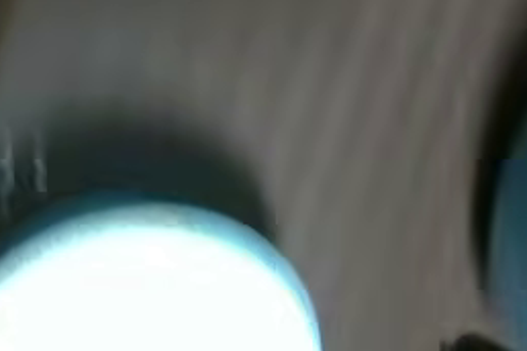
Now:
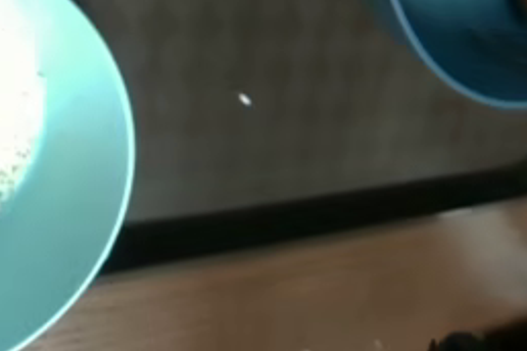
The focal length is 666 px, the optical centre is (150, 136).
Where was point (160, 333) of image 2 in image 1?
out of view
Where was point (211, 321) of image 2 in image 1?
out of view
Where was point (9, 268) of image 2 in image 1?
out of view
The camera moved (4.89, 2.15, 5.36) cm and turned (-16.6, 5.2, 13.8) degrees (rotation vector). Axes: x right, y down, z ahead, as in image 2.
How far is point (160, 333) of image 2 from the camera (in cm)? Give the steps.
In image 1: out of view, so can't triangulate
Depth ≈ 27.2 cm
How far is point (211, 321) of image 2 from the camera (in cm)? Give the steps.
In image 1: out of view, so can't triangulate
Depth ≈ 28.2 cm
